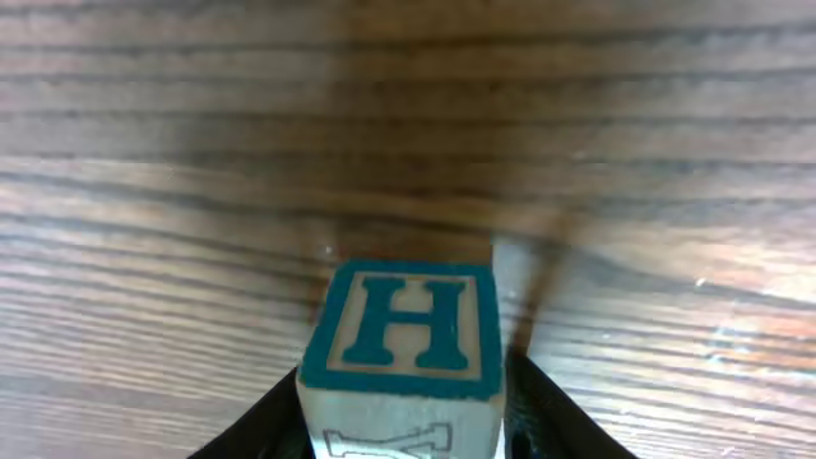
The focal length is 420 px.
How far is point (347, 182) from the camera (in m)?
0.072
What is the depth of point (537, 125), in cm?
6.3
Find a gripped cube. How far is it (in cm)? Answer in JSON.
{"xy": [400, 390], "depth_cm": 5.7}
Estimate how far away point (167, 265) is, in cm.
8.8
